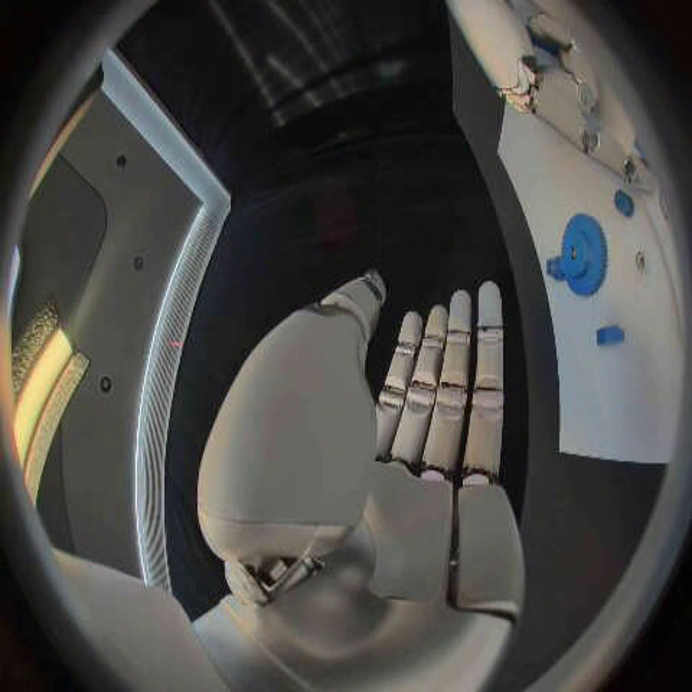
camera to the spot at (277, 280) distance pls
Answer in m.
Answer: 0.842 meters
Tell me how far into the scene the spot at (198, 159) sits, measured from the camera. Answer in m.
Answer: 0.984 meters
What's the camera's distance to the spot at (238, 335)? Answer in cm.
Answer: 82.5 centimeters
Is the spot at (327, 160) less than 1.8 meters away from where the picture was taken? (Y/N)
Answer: Y
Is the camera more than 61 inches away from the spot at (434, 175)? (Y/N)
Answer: N
